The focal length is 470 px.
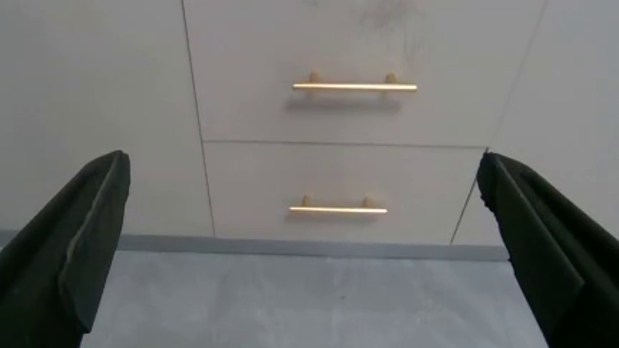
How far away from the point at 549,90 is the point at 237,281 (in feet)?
1.724

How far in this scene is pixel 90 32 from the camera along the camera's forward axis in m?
0.536

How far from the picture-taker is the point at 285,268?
777 mm

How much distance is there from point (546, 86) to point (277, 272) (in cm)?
47.1

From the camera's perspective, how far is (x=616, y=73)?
606 mm

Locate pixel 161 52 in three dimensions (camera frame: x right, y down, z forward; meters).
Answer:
(-0.181, -0.148, 0.559)

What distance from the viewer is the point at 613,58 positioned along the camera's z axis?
59.0cm

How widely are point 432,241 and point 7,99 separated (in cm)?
68.8

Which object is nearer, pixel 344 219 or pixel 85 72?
pixel 85 72

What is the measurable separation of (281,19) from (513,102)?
1.051 ft

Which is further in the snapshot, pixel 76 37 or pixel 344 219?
pixel 344 219

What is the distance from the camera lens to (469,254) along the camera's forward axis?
2.667 feet

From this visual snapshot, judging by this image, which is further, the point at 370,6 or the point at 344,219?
the point at 344,219

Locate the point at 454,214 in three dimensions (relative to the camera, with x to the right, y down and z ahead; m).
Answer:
(0.235, 0.065, 0.789)

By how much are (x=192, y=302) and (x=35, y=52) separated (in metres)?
0.426

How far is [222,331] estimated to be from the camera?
703 millimetres

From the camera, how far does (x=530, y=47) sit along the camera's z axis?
0.573 meters

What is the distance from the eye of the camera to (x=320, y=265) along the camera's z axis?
0.780 meters

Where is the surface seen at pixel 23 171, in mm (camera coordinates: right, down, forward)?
(-445, -5, 697)

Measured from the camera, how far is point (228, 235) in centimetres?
82.2

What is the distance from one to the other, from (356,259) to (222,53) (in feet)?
1.346
